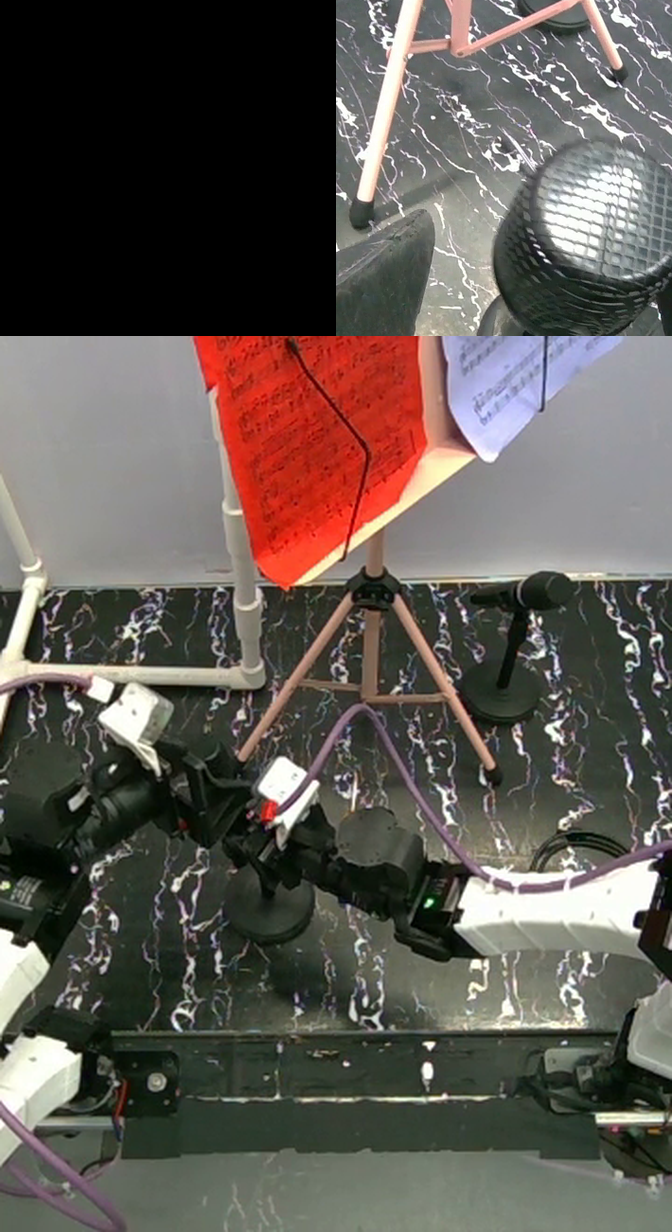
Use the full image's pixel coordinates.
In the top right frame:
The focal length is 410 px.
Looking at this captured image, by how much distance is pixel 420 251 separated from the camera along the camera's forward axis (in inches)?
5.46

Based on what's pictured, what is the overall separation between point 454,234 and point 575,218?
1.038ft

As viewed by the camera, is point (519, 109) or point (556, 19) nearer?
point (519, 109)

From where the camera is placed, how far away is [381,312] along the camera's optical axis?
107 millimetres

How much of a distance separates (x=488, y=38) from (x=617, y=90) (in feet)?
0.59

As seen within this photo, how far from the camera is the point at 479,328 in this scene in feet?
1.16

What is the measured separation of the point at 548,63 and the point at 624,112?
114 mm

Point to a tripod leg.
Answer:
(387,109)

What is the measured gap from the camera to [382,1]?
535mm

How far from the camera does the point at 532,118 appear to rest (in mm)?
472

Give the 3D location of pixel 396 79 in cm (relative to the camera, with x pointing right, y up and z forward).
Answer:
(-8.2, 6.9, 32.9)

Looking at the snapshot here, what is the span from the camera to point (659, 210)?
0.09 metres

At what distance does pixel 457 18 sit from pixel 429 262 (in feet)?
1.08

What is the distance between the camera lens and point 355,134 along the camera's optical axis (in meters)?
0.43

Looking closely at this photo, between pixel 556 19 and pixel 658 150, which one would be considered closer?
pixel 658 150

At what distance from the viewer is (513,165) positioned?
43.9cm

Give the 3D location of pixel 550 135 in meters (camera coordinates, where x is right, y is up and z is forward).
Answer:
(0.054, 0.038, 0.465)

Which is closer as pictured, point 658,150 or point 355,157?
point 355,157
